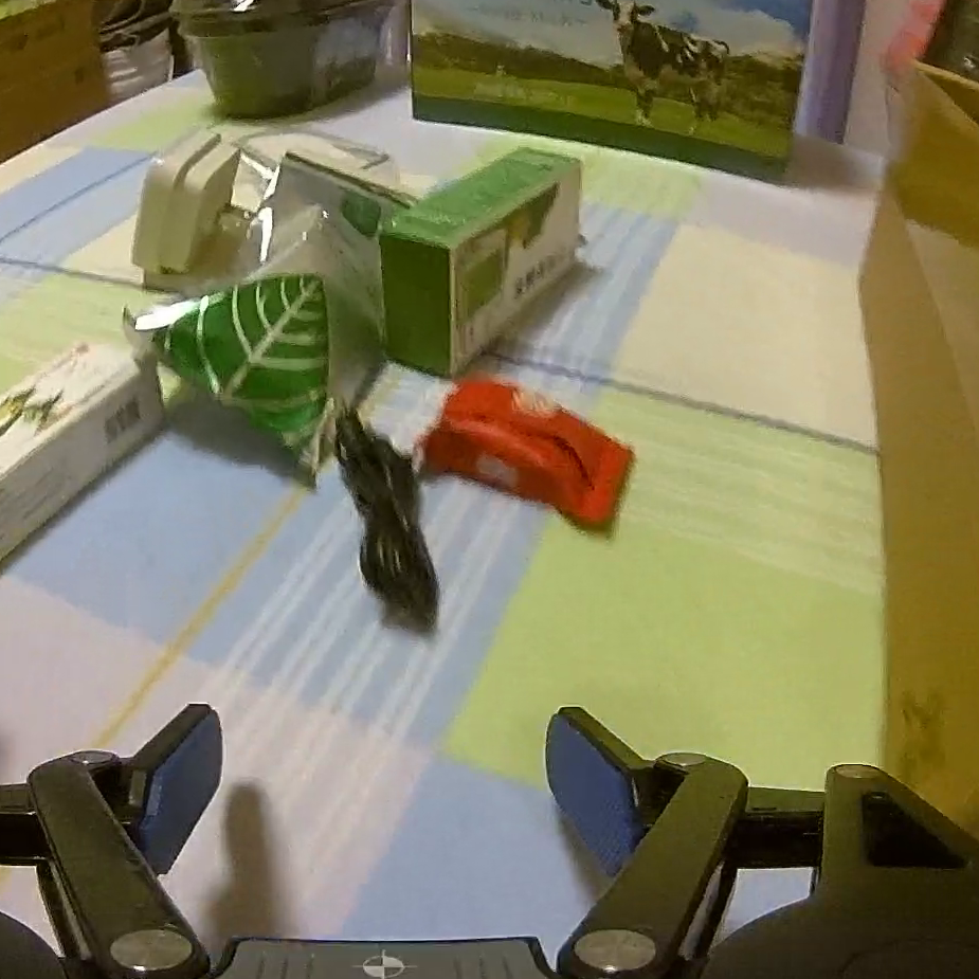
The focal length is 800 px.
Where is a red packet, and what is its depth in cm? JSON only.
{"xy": [504, 437], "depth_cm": 24.1}
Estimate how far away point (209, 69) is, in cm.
52.6
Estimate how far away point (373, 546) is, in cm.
22.1
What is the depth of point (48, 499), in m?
0.241
